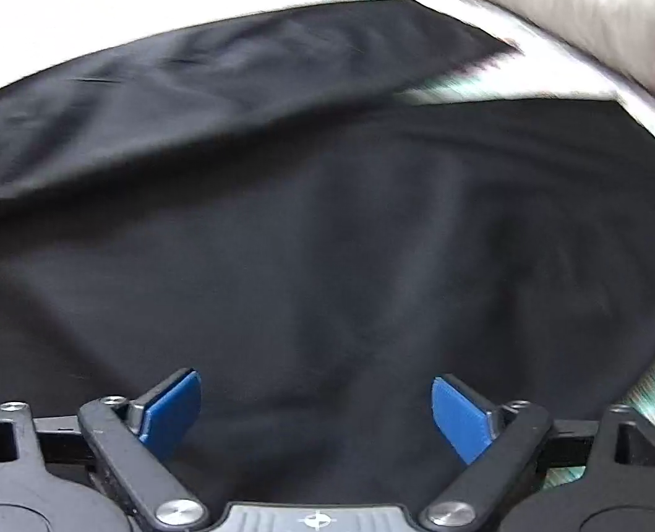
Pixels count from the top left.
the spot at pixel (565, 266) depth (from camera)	0.234 m
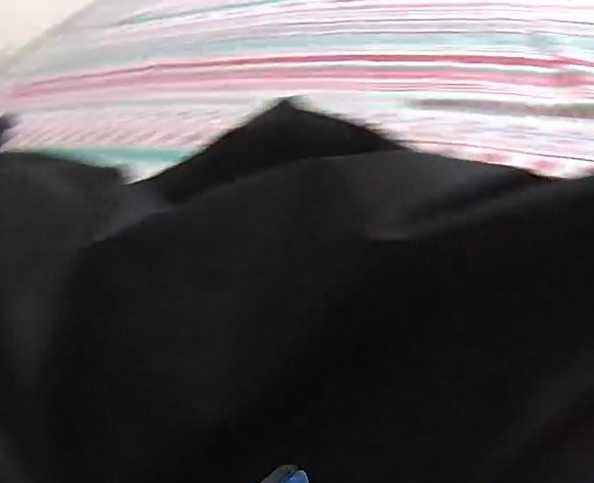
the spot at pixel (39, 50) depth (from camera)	0.953 m
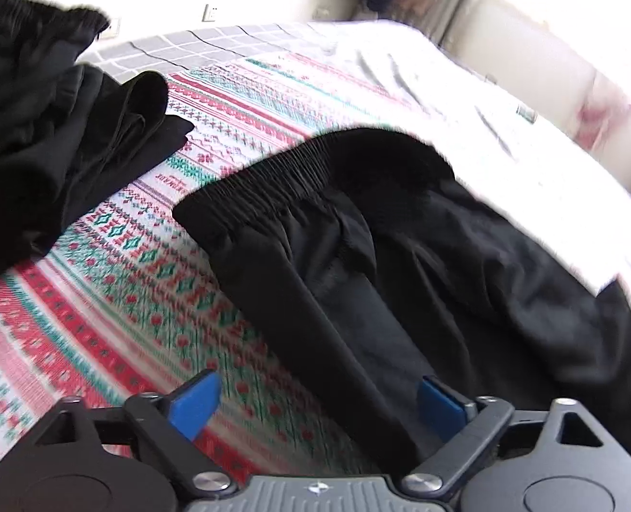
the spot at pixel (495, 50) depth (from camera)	1.826 m
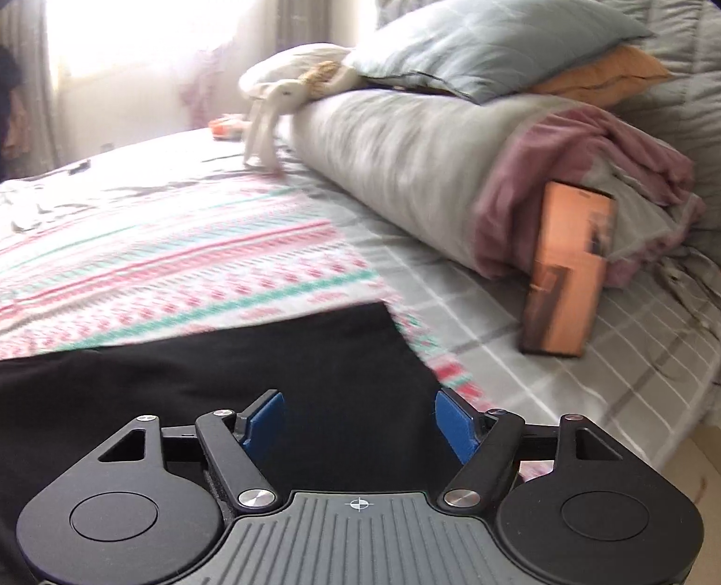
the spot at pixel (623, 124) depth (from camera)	0.305 m
